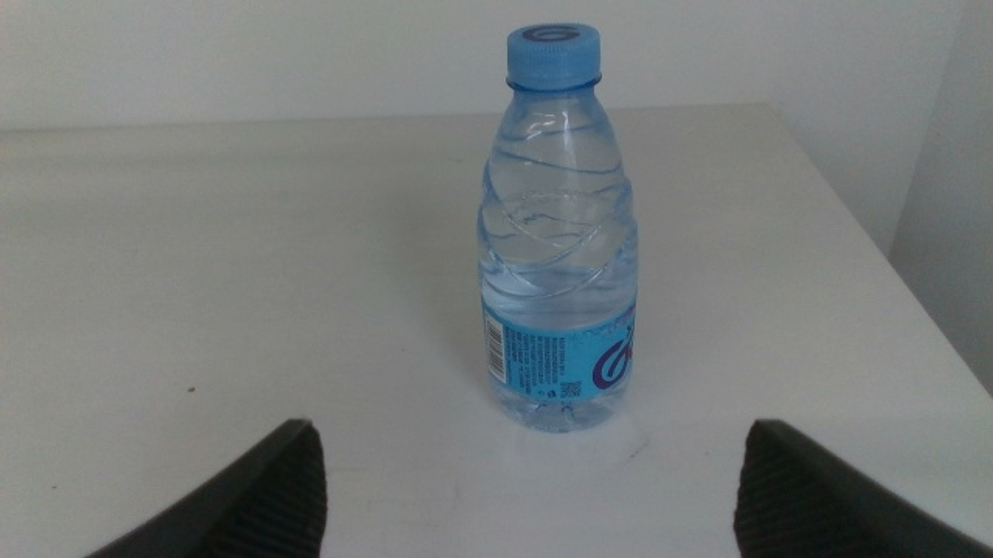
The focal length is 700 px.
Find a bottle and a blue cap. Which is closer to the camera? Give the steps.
Bottle: pixel (556, 230), depth ≈ 25.1 cm
Blue cap: pixel (553, 48), depth ≈ 22.3 cm
Depths: 22.3 < 25.1
Closer to the camera: blue cap
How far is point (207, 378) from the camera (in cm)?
34.6
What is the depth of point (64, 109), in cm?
61.7
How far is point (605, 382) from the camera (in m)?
0.288
